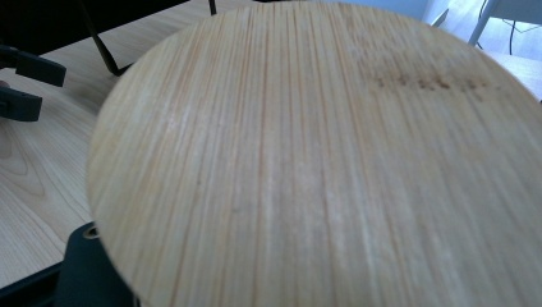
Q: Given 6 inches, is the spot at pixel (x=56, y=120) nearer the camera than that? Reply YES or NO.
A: NO
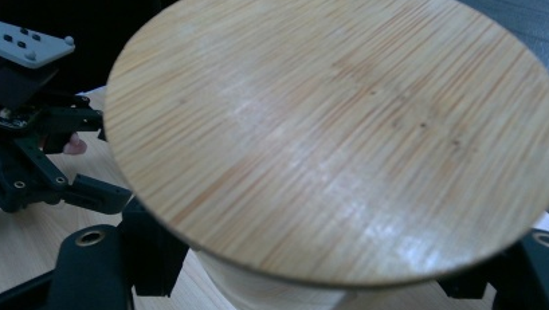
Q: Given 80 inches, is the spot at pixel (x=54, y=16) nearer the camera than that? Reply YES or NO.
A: YES
